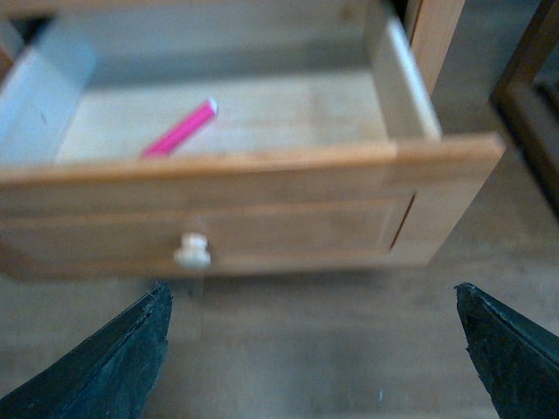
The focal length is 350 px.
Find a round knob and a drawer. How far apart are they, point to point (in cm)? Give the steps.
Round knob: at (193, 257), depth ≈ 23.9 cm
Drawer: at (376, 181), depth ≈ 20.3 cm
Difference across the image ≈ 12.6 cm
Depth difference = 23.9 - 20.3 = 3.6 cm
Straight-line distance = sqrt(difference across the image^2 + depth difference^2) = sqrt(12.6^2 + 3.6^2) = 13.1 cm
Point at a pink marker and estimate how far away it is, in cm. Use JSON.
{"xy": [206, 111], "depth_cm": 37.4}
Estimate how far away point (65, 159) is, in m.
0.369
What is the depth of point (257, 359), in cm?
54.3
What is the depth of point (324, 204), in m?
0.220
